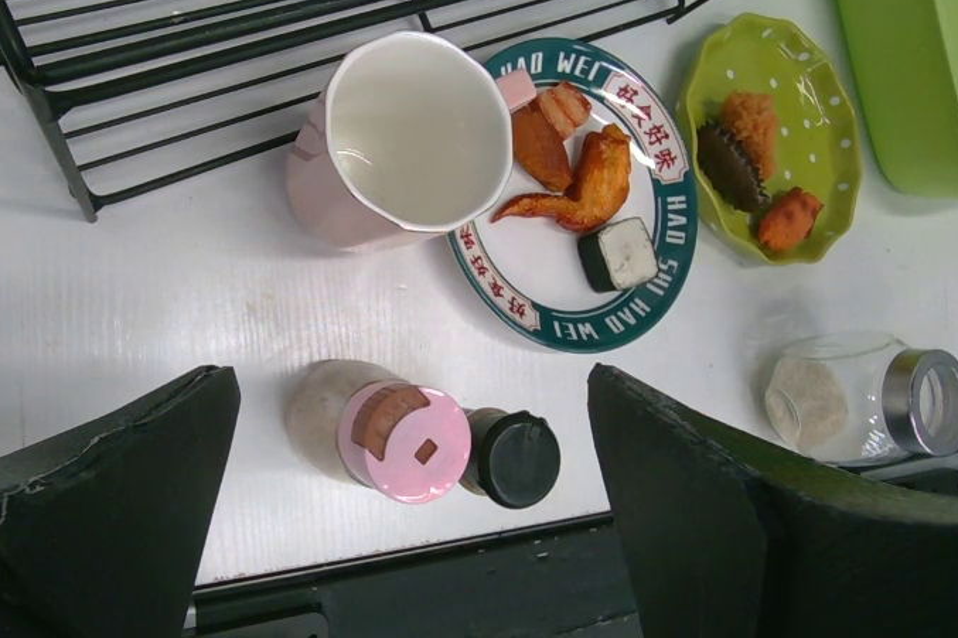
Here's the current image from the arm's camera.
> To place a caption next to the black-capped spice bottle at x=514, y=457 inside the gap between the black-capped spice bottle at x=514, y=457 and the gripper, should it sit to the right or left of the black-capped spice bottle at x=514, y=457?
Left
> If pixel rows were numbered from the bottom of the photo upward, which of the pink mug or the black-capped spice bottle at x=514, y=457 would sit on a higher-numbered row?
The pink mug
